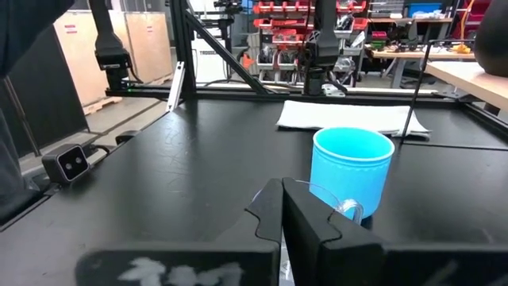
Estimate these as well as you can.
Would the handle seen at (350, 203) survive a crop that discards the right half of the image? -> no
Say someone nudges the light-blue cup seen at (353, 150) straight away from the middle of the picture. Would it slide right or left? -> right
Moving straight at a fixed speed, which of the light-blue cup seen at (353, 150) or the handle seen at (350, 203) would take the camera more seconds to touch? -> the light-blue cup
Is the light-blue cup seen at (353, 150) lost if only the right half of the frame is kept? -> no
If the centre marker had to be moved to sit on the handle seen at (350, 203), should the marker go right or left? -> right
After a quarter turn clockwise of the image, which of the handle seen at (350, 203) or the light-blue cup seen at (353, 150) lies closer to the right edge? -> the light-blue cup
